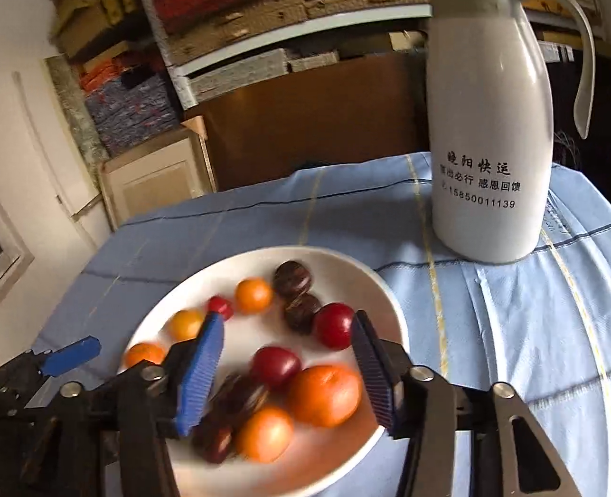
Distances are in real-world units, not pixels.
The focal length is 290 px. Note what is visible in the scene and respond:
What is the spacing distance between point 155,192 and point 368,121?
93.1 centimetres

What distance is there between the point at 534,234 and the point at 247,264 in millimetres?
318

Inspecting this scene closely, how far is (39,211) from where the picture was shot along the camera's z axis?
35.14 inches

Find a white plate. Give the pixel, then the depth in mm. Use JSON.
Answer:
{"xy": [286, 475], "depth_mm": 152}

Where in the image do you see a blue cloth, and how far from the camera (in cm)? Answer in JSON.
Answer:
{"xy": [524, 323], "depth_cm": 19.9}

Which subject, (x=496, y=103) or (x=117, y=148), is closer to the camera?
(x=496, y=103)

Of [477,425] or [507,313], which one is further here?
[507,313]

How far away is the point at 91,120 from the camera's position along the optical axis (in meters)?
1.127

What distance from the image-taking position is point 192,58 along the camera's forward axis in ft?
2.866

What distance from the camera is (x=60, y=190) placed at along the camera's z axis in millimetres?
996

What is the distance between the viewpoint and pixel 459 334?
0.217 metres

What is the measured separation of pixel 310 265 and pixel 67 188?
1.388 meters

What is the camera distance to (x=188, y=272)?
0.383m

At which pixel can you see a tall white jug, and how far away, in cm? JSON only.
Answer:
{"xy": [491, 133], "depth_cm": 19.2}

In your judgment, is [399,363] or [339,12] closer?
[399,363]

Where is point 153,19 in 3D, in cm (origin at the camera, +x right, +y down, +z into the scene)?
(-58.3, -89.8, 76.2)

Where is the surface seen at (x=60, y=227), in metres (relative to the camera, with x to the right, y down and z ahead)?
(-1.135, -0.091, 1.001)

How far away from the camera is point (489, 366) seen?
0.603 ft

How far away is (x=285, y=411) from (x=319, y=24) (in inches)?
41.51

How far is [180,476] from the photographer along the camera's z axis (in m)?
0.152
